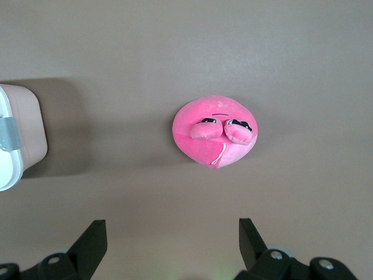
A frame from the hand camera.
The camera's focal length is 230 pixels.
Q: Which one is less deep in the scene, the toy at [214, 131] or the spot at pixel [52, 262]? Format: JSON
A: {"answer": "spot at pixel [52, 262]"}
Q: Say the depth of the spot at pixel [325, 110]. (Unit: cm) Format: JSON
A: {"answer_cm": 56.2}
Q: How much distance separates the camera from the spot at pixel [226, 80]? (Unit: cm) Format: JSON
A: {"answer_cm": 54.9}
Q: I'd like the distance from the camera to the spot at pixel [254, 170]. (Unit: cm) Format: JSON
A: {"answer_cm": 60.0}
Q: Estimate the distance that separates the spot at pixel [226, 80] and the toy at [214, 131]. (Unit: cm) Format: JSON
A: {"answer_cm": 21.3}
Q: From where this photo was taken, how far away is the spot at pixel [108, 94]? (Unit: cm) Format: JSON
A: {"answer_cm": 55.9}
